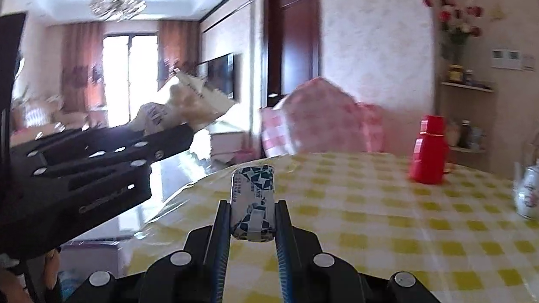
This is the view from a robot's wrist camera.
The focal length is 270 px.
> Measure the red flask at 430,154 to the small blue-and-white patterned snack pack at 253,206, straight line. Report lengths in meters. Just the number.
0.877
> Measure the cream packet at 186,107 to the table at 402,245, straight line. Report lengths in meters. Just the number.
0.492
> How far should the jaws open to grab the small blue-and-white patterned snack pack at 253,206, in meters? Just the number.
0.021
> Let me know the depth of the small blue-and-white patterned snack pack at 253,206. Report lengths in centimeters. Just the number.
12.4
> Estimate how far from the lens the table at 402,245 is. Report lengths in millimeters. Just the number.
444
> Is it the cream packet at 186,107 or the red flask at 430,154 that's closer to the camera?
cream packet
